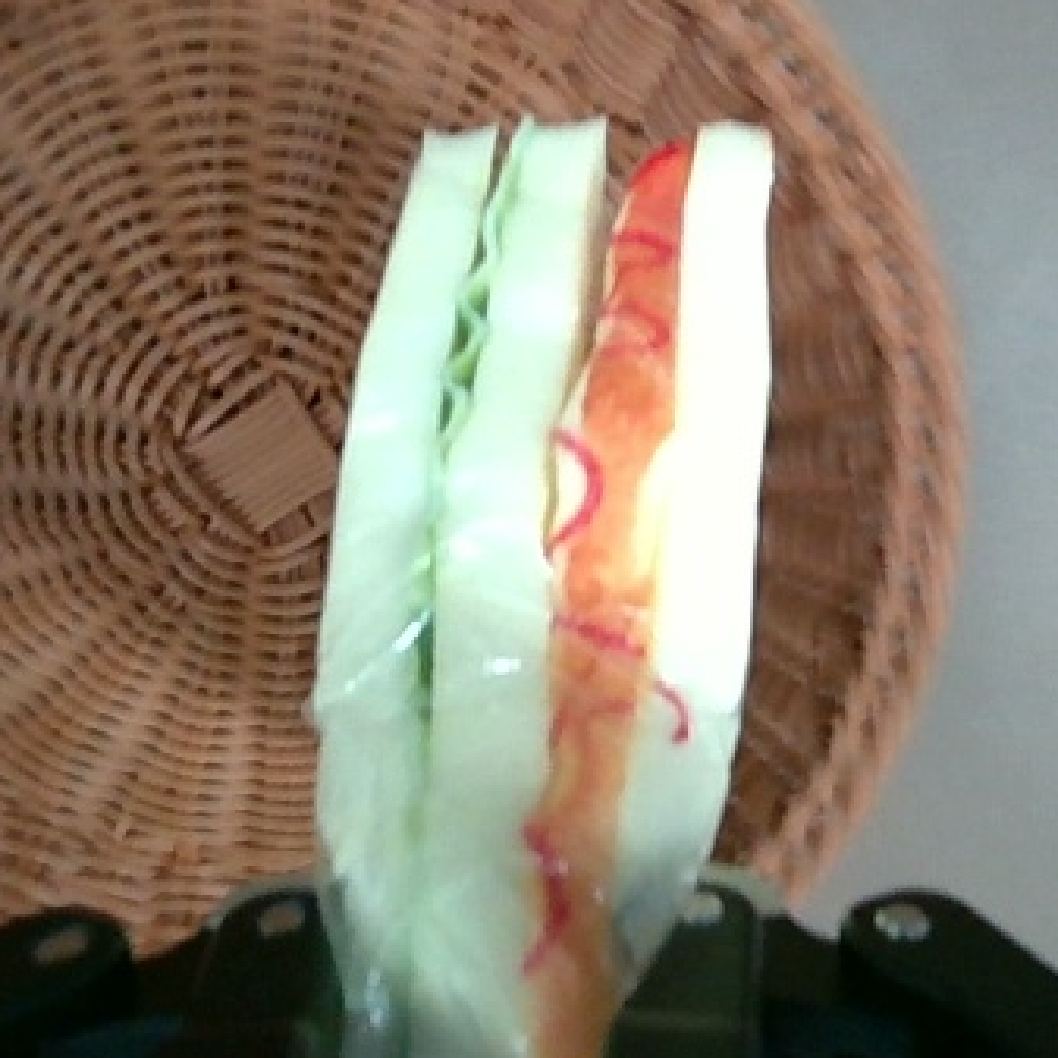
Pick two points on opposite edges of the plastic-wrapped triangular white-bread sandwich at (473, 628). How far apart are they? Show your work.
Real size ≈ 4.7 cm
Edge pixels: (324, 616), (750, 651)
Size in pixels = √((750 − 324)² + (651 − 616)²) = 427 px
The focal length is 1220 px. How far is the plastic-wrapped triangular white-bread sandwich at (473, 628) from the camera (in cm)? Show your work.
Distance = focal length × real size / size in pixels = 1220 × 4.7 / 427 = 13.4 cm
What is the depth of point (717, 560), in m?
0.136
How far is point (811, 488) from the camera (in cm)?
26.5
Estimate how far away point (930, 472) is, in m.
0.242
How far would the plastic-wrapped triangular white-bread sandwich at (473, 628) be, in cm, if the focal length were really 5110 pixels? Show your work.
Distance = focal length × real size / size in pixels = 5110 × 4.7 / 427 = 56.2 cm
